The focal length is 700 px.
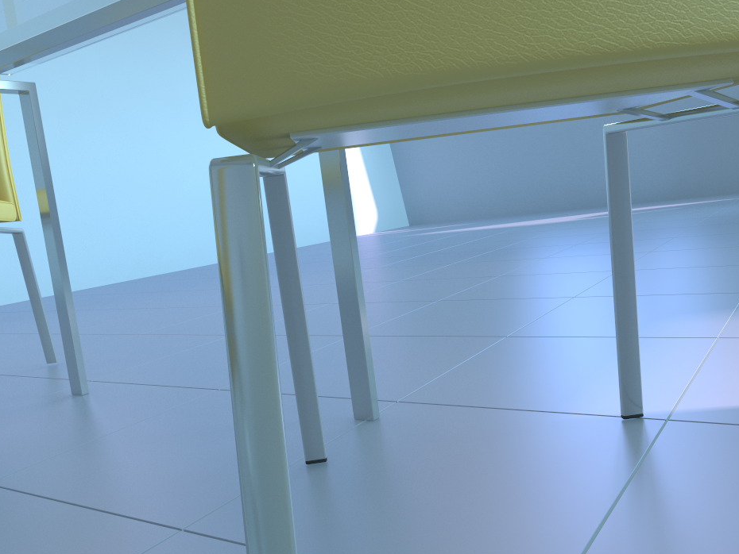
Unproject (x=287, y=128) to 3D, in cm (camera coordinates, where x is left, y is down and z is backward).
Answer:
(5, -9, -41)

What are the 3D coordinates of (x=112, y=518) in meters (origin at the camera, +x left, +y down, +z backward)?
(0.26, 0.24, -0.71)

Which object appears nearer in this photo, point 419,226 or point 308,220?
point 308,220

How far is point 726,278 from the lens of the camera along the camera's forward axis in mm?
1605

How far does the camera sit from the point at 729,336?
1.10m

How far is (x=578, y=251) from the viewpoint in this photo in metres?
2.50

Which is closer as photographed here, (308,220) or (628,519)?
(628,519)

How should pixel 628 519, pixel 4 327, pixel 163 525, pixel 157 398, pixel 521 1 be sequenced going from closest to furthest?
pixel 521 1 → pixel 628 519 → pixel 163 525 → pixel 157 398 → pixel 4 327

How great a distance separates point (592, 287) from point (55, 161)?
2912 millimetres

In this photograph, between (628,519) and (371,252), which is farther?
(371,252)

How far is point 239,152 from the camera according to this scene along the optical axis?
458cm

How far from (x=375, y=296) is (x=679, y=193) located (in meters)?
3.59

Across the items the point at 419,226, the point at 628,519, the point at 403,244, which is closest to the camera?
the point at 628,519

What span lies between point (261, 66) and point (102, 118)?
3809 millimetres

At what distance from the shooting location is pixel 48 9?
0.91 metres

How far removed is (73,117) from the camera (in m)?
3.67

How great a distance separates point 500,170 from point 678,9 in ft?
17.6

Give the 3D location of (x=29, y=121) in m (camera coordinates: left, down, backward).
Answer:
(0.59, -0.27, -1.22)

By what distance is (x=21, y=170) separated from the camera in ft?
11.3

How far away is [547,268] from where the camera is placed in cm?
216

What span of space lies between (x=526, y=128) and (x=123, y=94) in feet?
9.73

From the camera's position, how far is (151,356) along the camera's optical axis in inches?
61.1

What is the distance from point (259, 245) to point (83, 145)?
3.73 meters
